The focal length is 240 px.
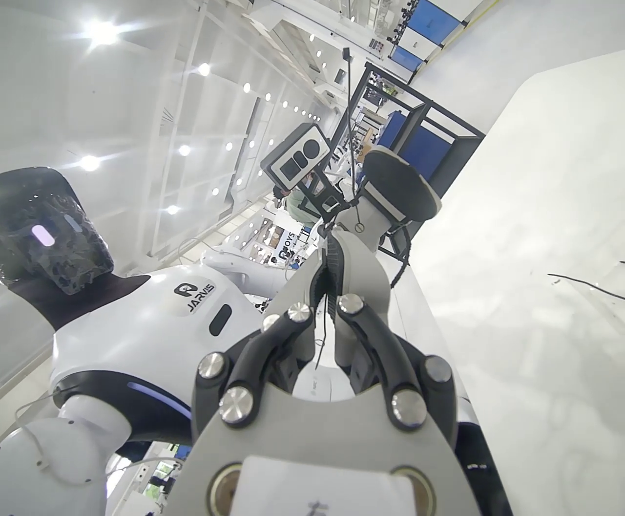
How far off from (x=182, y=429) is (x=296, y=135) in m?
0.433

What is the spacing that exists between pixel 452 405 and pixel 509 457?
0.345 metres

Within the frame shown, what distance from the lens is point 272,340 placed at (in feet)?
0.257

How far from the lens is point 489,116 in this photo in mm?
1819

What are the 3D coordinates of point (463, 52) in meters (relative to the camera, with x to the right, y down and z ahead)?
(2.200, -2.864, 3.138)

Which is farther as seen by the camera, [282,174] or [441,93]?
[441,93]

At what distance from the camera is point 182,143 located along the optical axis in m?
4.304

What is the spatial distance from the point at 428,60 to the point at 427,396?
21.342 feet

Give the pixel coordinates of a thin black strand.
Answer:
(575, 280)

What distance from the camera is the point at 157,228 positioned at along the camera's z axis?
476.4 centimetres

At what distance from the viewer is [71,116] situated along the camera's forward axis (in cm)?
255.1

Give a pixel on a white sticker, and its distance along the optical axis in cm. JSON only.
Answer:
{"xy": [317, 499], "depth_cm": 4.3}

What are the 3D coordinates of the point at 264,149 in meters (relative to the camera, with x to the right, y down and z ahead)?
(-1.282, -2.743, 6.336)

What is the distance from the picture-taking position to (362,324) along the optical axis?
82 mm

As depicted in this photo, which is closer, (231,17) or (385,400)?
(385,400)

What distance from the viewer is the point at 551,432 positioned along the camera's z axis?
227mm

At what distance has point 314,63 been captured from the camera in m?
5.873

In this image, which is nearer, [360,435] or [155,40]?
[360,435]

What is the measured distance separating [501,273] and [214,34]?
5.341 metres
